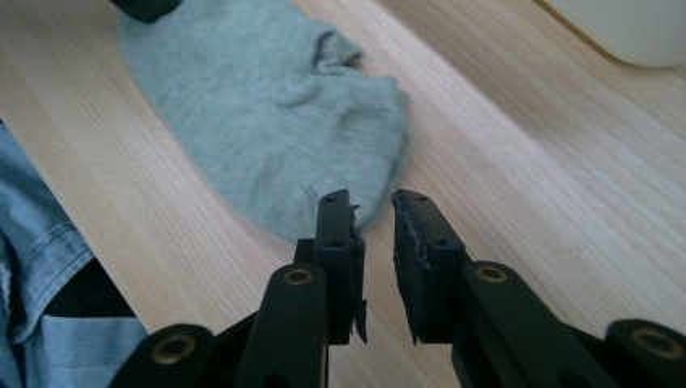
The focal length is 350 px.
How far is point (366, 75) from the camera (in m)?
0.154
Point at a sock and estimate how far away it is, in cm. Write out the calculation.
Pixel: (267, 105)
Edge pixels: (199, 169), (330, 26)
Size in the image = √((330 - 199)² + (169 - 26)²) = 194 px
True size ≈ 8.8 cm
Distance = focal length × true size / size in the image = 350 × 8.8 / 194 = 15.9 cm
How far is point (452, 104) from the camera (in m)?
0.147
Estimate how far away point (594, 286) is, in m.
0.129
